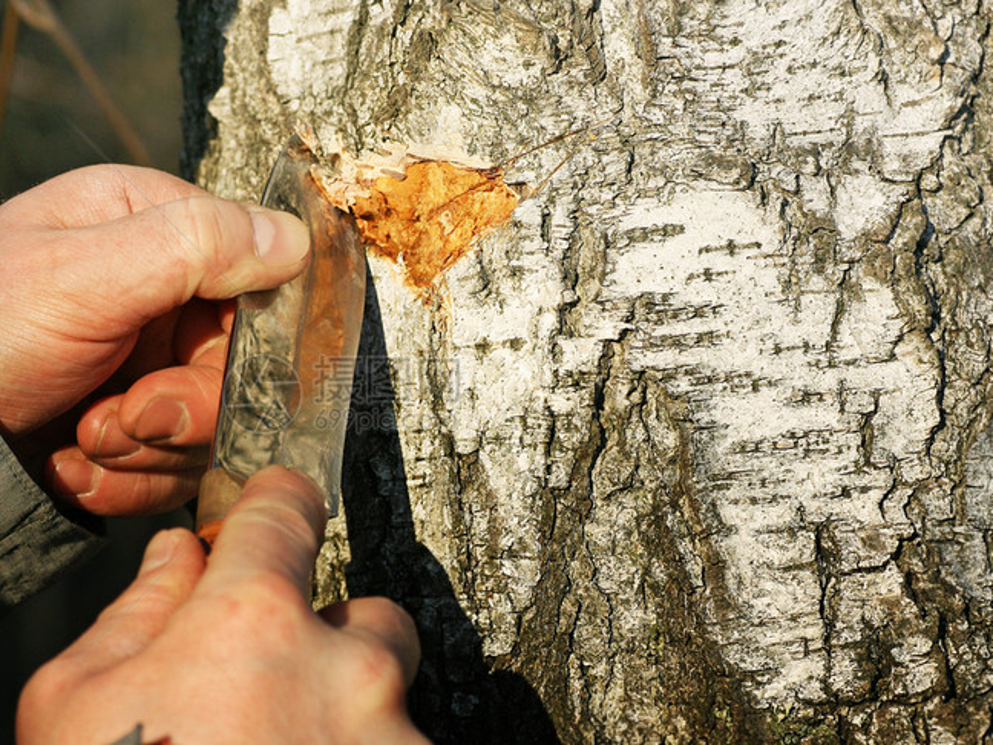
Measured from the camera, the knife at (291, 356) is 29.1 centimetres away.
A grasp on the knife at (291, 356) requires a jaw opening of about 3.4 centimetres.
